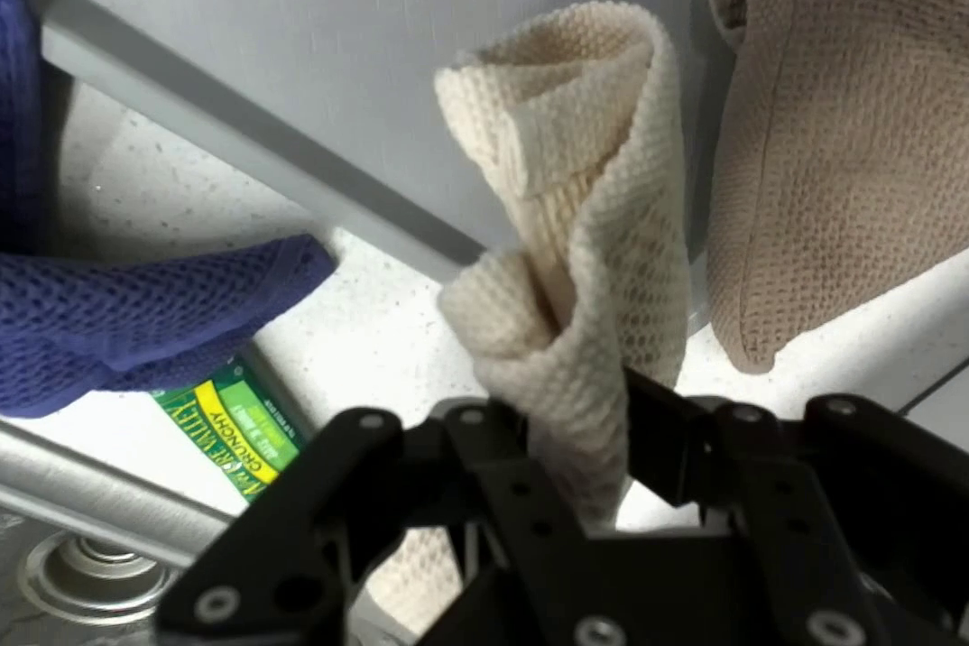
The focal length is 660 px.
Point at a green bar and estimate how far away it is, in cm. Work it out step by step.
Location: (232, 426)
Edges: (199, 450), (264, 391)
Size in pixels = √((264 - 199)² + (450 - 391)²) = 88 px
Real size ≈ 4.0 cm
Distance = focal length × real size / size in pixels = 660 × 4.0 / 88 = 30.0 cm
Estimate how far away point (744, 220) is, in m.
0.263
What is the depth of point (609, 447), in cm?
12.9
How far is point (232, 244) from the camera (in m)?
0.263
